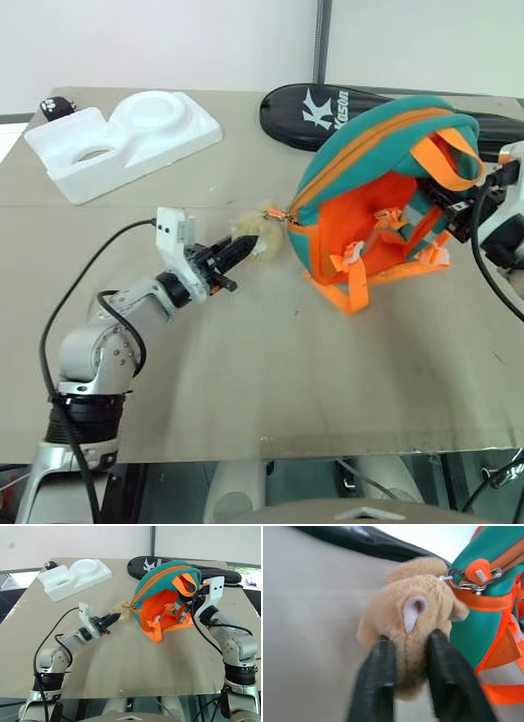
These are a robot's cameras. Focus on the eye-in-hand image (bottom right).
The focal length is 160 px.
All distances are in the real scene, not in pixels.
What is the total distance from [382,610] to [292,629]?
12.3cm

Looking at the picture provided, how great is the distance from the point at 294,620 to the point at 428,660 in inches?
6.24

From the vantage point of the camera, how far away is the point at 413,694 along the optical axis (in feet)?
0.276

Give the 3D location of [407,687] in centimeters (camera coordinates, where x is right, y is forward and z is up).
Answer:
(0.7, 8.2, -3.2)

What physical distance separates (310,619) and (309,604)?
27mm

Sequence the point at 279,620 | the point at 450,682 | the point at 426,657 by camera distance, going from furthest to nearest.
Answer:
the point at 279,620 → the point at 426,657 → the point at 450,682

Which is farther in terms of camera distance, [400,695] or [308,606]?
[308,606]

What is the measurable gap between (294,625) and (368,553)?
0.296 m

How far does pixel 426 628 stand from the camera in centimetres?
7.8

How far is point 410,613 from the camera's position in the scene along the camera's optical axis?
3.01 inches

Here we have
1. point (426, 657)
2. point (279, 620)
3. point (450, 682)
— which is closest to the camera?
point (450, 682)

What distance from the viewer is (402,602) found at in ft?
0.252

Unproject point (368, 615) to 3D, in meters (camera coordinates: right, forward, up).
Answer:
(-0.016, 0.101, 0.006)

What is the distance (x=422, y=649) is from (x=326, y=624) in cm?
14.6

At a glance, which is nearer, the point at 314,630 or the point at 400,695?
the point at 400,695

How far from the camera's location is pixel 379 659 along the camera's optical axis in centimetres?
6.7

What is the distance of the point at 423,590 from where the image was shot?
8.2cm

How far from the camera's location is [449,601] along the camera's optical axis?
0.089 m

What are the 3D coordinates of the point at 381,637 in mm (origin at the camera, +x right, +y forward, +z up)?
(-6, 85, -7)

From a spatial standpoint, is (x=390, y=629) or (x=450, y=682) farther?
(x=390, y=629)

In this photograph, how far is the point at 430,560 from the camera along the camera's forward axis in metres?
0.139

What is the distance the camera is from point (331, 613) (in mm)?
208
